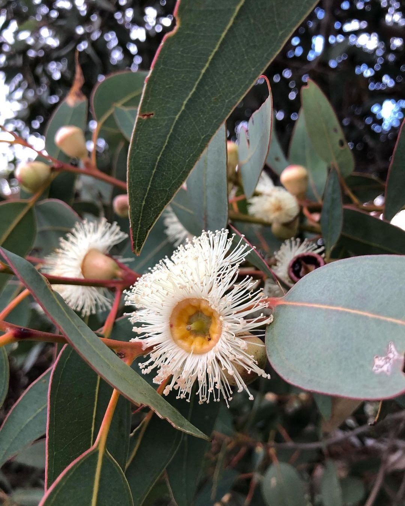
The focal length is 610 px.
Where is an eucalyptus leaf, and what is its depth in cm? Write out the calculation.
Pixel: (81, 414)
Edge pixels: (69, 346), (83, 452)
Size in pixels = sqrt((83 - 69)^2 + (452 - 346)^2) = 107 px
True size ≈ 3.0 cm
Distance = focal length * true size / size in pixels = 610 * 3.0 / 107 = 17.1 cm
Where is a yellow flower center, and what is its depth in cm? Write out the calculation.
Pixel: (195, 326)
Edge pixels: (183, 300), (207, 351)
Size in pixels = sqrt((207 - 183)^2 + (351 - 300)^2) = 56 px
True size ≈ 1.6 cm
Distance = focal length * true size / size in pixels = 610 * 1.6 / 56 = 17.4 cm
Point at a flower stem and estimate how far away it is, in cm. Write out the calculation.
Pixel: (112, 314)
Edge pixels: (105, 337), (120, 289)
Size in pixels = sqrt((120 - 105)^2 + (337 - 289)^2) = 50 px
True size ≈ 1.6 cm
Distance = focal length * true size / size in pixels = 610 * 1.6 / 50 = 19.5 cm
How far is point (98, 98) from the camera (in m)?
0.278
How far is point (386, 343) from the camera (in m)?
0.133
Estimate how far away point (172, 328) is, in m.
0.176
